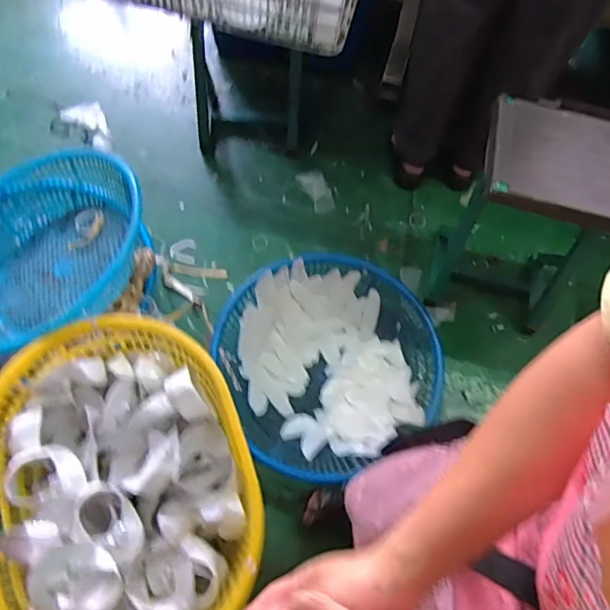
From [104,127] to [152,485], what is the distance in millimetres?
1113

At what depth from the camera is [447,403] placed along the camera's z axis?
4.157 feet

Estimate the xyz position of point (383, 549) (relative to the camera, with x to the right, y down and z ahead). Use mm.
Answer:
(54, 167, 339)

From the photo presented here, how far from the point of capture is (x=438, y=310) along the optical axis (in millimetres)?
1347

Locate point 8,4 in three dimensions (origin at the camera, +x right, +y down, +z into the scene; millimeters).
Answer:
(-997, -1012, 1675)

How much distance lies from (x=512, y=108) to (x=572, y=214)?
236mm

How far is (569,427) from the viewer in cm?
30.1

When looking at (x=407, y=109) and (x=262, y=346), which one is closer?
(x=262, y=346)

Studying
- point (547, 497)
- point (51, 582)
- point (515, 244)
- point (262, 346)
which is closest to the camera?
point (547, 497)

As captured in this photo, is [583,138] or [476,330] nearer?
[583,138]

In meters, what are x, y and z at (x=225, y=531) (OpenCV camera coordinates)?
(-0.147, 0.419, 0.919)

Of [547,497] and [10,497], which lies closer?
[547,497]

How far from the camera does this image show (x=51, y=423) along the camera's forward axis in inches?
39.38

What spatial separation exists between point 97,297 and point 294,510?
0.66m

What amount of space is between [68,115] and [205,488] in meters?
1.24

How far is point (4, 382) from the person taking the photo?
972 millimetres

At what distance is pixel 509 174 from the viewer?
908 millimetres

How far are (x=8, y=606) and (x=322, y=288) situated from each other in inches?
35.21

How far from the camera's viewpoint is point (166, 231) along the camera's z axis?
139.5 centimetres

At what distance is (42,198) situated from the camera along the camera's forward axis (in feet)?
4.31

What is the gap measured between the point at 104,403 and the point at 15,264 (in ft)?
1.74

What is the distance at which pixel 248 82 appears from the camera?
63.34 inches

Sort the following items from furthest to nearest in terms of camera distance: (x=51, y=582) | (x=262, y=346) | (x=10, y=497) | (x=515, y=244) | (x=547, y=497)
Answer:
(x=515, y=244) > (x=262, y=346) > (x=10, y=497) > (x=51, y=582) > (x=547, y=497)
